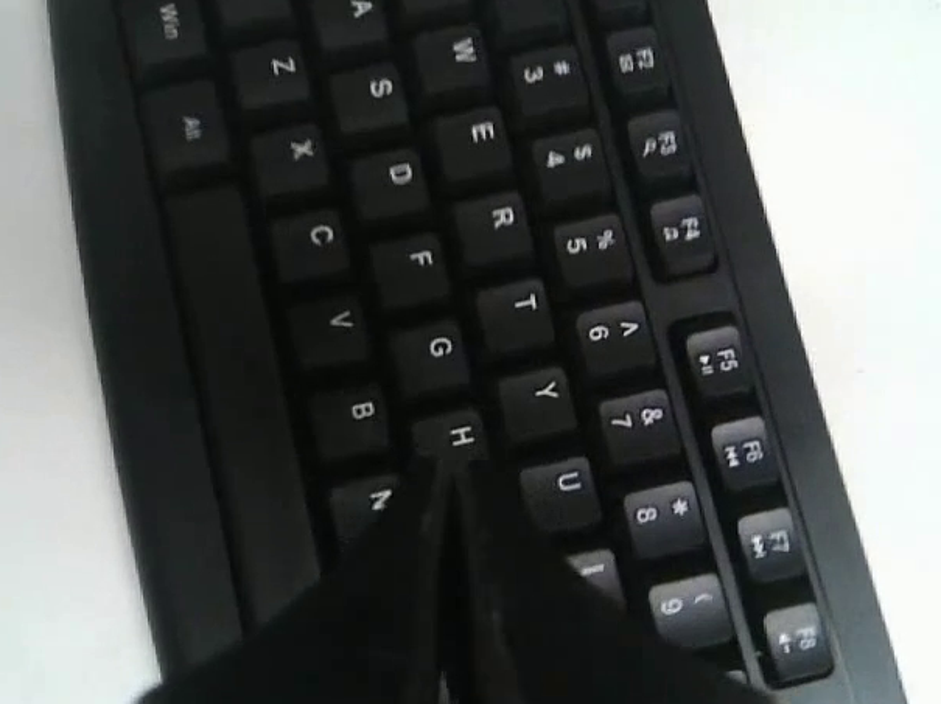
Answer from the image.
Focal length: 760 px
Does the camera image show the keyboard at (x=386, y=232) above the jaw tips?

Yes.

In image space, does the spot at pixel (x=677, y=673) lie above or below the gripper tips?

Below.

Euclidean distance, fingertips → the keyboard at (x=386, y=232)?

7.1 cm.

